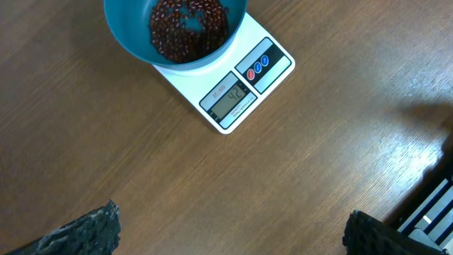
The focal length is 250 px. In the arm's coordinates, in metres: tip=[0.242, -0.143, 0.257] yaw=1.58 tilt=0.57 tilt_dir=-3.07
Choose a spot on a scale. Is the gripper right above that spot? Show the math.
Scale: pixel (224, 87)
Going straight down, the gripper lands at: (242, 179)
Offset right in the picture: about -0.027 m
Offset up in the picture: about 0.131 m
Picture right, in the arm's axes = (cos(yaw), sin(yaw)) = (cos(1.58), sin(1.58)) = (-0.009, 1.000)
Picture up, in the arm's axes = (-sin(yaw), cos(yaw)) = (-1.000, -0.009)
Move = offset right * picture right + offset up * picture up = -0.027 * (-0.009, 1.000) + 0.131 * (-1.000, -0.009) = (-0.131, -0.028) m
Target = tip + move = (0.242, -0.143) + (-0.131, -0.028) = (0.111, -0.171) m
Length of the move = sqrt((-0.131)^2 + (-0.028)^2) = 0.134 m
Lined up (within 0.02 m)? 0.134 >= 0.02, so no
